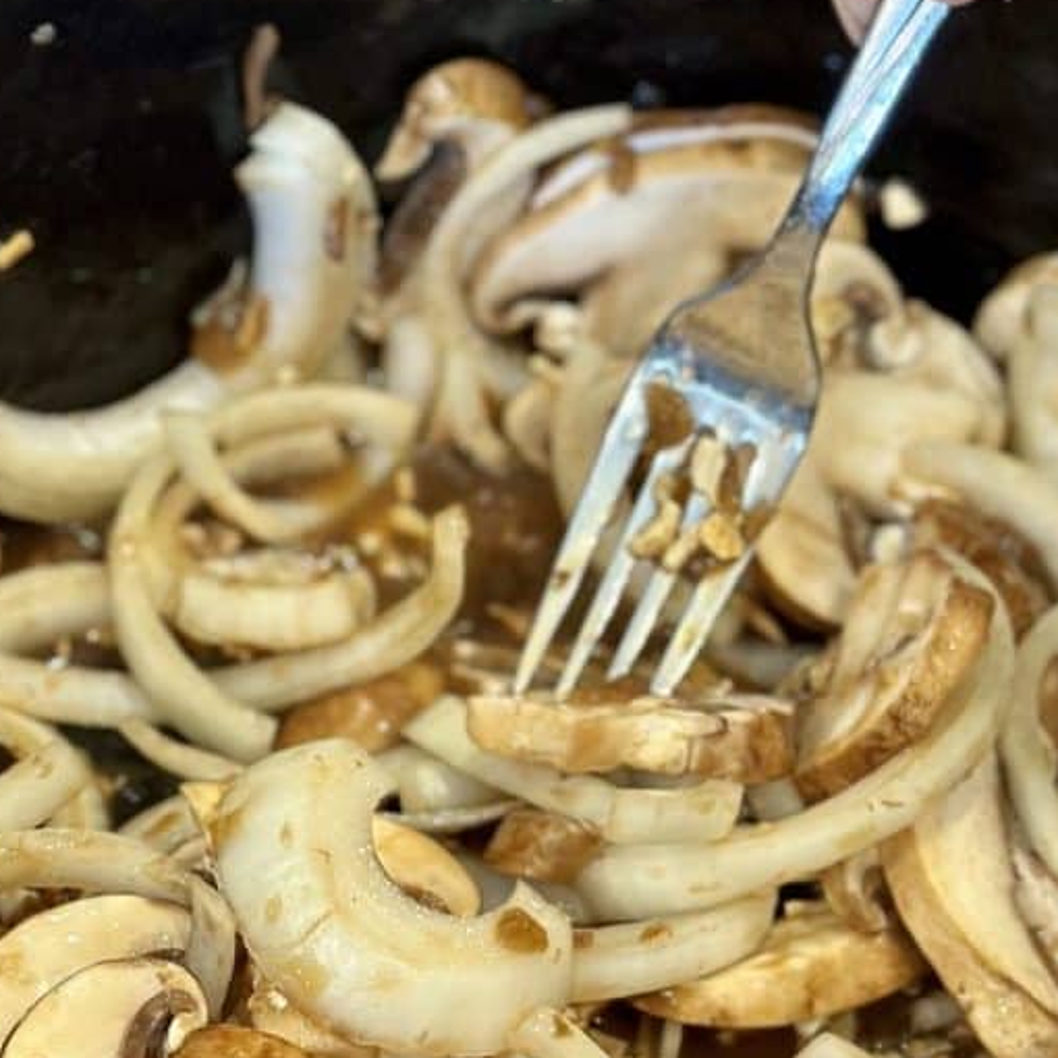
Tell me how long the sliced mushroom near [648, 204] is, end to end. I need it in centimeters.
5.1 cm.

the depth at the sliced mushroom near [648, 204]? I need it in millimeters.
514 mm.

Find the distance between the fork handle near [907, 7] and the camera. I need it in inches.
17.6 in.

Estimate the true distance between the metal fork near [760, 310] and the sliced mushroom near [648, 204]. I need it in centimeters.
3.8 cm.

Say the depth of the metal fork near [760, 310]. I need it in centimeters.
48.2 cm.

